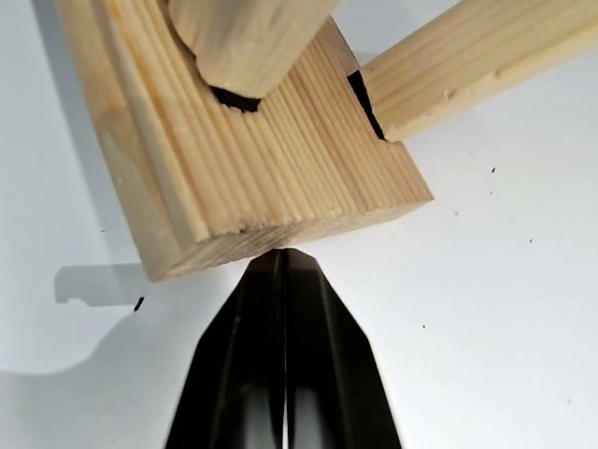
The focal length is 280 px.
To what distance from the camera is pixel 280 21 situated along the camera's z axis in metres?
0.07

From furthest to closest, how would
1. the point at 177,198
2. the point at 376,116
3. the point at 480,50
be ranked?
the point at 376,116
the point at 480,50
the point at 177,198

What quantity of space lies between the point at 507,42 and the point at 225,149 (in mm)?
107

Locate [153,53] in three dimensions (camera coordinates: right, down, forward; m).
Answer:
(-0.035, -0.048, 0.073)

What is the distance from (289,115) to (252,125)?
0.02 metres

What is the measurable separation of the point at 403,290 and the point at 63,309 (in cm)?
15.3

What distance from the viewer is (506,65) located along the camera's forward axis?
100 mm

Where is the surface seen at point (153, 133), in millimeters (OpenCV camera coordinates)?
(-32, -25, 67)

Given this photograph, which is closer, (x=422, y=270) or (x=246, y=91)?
(x=246, y=91)

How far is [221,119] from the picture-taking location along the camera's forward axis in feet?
0.25

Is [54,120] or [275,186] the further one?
[54,120]

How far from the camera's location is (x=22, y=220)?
123mm

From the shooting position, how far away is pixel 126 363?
0.12m

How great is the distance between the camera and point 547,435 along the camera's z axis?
0.438 ft

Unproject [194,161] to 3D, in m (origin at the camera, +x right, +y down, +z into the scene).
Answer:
(-0.023, -0.019, 0.069)

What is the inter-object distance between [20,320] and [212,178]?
110 mm

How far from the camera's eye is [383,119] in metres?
0.13

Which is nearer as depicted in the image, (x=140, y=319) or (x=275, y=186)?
(x=275, y=186)

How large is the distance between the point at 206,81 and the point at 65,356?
0.12 meters

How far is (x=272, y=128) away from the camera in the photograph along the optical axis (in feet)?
0.29

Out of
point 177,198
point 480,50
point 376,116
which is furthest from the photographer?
point 376,116

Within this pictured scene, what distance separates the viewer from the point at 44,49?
0.15 meters
